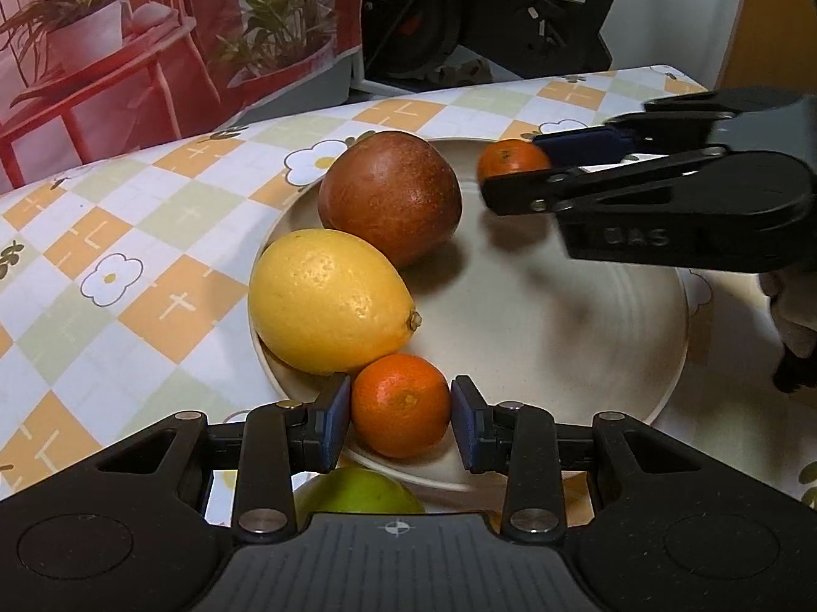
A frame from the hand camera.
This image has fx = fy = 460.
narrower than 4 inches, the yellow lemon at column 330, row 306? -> Yes.
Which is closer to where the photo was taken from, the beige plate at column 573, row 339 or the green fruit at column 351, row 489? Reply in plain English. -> Should be the green fruit.
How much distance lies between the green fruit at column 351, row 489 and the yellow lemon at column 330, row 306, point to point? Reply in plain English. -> Around 2.5 inches.
